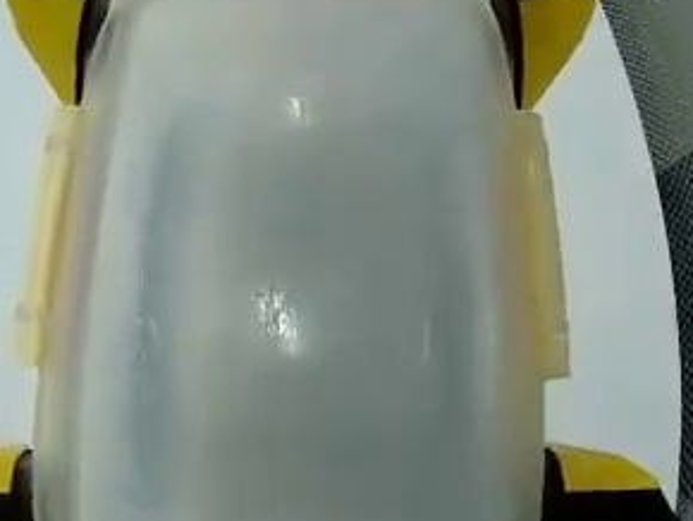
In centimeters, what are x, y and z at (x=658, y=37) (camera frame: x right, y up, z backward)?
(17.4, 11.6, -21.9)

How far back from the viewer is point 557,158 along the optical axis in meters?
0.196

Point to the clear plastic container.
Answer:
(290, 285)

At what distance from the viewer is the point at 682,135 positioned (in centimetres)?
21.0

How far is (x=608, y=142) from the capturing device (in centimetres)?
20.1

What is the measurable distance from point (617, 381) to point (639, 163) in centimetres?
9.7

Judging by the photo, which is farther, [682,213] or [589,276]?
[682,213]

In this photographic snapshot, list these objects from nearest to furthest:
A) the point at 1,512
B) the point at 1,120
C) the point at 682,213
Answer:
the point at 1,512 → the point at 1,120 → the point at 682,213

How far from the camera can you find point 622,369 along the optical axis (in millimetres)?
177

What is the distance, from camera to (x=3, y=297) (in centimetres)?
16.5

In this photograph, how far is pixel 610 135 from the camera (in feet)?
0.662

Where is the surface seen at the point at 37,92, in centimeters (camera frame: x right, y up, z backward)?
(-13.8, 7.3, -18.6)

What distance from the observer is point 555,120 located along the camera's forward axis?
201 mm

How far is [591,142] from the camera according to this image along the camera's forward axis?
0.200 metres

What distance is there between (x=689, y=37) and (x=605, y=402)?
18.8 cm

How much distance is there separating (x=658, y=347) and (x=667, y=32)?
0.166 metres

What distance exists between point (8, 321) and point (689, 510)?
29.8 centimetres
